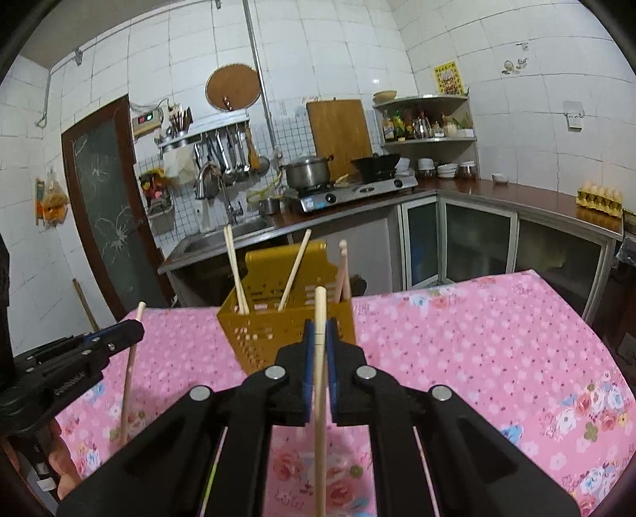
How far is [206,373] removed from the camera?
1.096 feet

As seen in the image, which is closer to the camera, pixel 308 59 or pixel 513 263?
pixel 513 263

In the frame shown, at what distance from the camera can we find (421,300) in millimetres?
407

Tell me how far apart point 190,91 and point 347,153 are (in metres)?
1.179

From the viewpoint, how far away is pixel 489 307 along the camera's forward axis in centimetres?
34.2

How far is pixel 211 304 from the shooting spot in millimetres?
1349

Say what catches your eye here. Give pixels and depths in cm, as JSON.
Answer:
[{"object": "pot", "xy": [308, 171], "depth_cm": 122.6}, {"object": "yellow slotted holder", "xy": [278, 318], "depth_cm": 24.9}, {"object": "kitchen counter", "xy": [517, 195], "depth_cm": 91.8}, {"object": "stove", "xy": [358, 191], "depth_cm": 120.5}]

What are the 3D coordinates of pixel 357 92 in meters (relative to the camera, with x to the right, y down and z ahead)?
(0.290, -1.271, 1.507)

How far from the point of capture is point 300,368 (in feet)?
0.265

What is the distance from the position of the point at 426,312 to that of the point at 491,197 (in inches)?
38.07

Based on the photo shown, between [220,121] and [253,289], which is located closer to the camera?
[253,289]

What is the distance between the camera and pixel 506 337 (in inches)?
10.76

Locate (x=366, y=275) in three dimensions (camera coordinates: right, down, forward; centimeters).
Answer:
(27.2, 8.2, 137.6)

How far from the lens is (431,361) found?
0.935ft

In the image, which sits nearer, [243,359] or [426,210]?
[243,359]

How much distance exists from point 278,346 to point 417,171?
1.894 m

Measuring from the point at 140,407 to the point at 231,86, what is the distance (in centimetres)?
168.1

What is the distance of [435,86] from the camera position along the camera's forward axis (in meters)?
1.452
